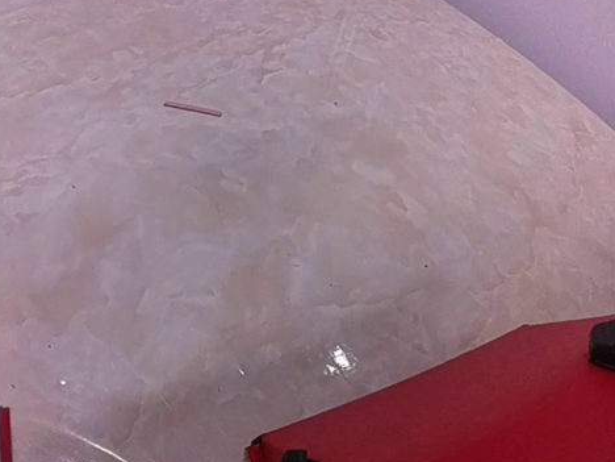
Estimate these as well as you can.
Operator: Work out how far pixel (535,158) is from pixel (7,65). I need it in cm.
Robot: 38.5 cm
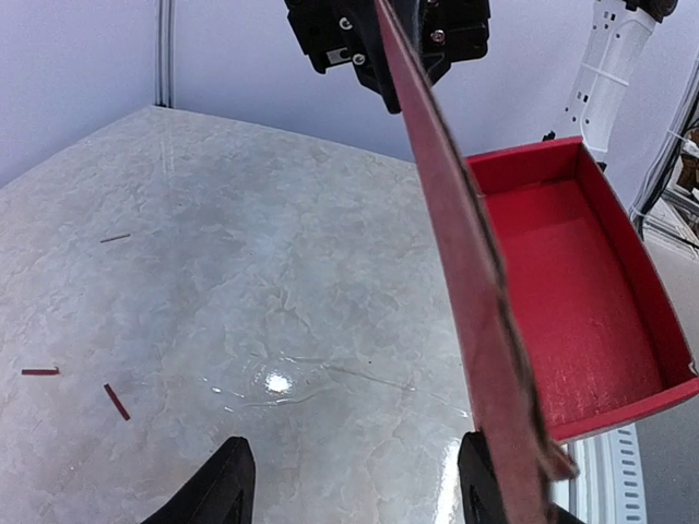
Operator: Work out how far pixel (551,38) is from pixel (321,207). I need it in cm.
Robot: 47.6 cm
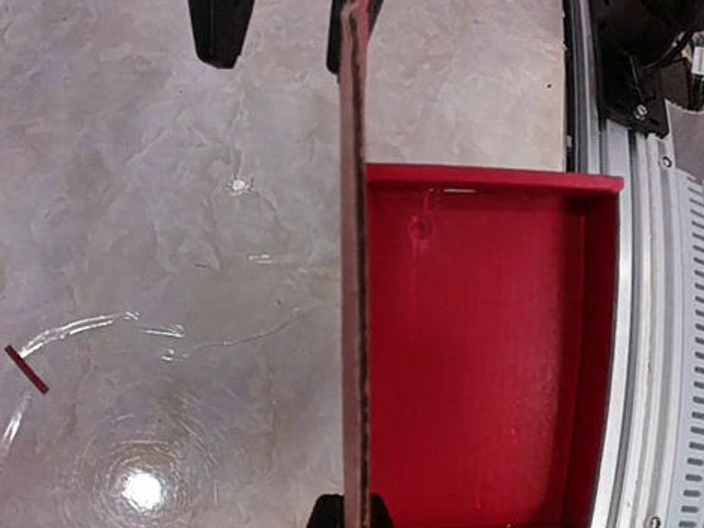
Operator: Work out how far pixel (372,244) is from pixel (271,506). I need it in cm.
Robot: 16.4 cm
